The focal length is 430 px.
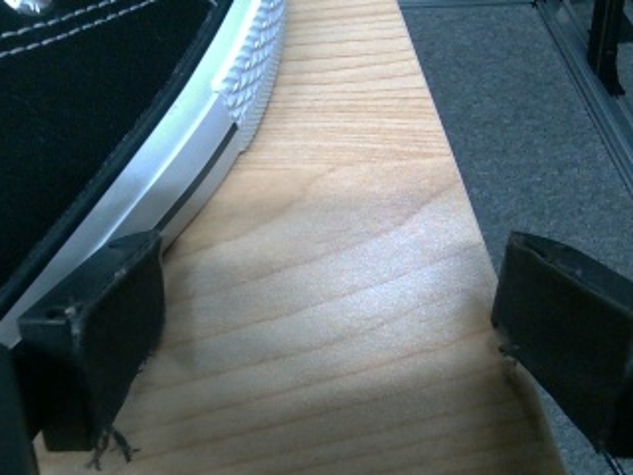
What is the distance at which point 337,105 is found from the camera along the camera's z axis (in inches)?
5.27

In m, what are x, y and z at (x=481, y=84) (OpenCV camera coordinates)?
(0.376, -0.352, 1.010)

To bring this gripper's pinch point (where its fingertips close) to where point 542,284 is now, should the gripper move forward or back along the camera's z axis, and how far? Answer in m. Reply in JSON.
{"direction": "back", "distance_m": 0.035}

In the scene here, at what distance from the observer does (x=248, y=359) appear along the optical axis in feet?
0.317

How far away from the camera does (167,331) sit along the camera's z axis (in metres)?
0.098

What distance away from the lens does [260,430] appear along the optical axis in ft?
0.295

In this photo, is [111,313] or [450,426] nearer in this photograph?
[111,313]

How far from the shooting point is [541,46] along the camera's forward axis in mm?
1077

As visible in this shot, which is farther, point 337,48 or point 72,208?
point 337,48

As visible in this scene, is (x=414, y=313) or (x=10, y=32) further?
(x=414, y=313)

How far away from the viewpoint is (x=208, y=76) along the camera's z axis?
97 millimetres

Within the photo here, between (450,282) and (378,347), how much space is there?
2.5 centimetres

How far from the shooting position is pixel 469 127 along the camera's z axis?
0.945 m

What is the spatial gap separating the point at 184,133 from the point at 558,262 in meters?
0.078

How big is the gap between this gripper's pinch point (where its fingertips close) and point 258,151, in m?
0.038

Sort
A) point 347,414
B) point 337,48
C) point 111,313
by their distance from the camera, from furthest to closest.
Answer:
point 337,48, point 347,414, point 111,313

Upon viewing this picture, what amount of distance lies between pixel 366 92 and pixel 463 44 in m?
1.081

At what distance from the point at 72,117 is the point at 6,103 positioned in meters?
0.011

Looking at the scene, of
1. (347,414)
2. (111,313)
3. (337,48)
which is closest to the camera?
(111,313)

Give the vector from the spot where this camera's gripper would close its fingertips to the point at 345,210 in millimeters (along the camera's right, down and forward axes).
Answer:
(7, -14, 4)

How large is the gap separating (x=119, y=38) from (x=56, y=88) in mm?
18

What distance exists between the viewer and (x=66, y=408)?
0.197 ft

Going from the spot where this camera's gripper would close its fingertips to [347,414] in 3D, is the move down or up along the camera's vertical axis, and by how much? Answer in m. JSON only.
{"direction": "down", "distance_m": 0.032}

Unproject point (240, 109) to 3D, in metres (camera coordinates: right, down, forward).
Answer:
(-0.020, -0.033, 0.109)

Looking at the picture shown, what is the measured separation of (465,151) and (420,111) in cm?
84.0

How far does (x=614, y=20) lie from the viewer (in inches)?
38.64

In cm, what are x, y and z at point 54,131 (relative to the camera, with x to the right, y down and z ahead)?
(-4.8, -1.9, 7.5)
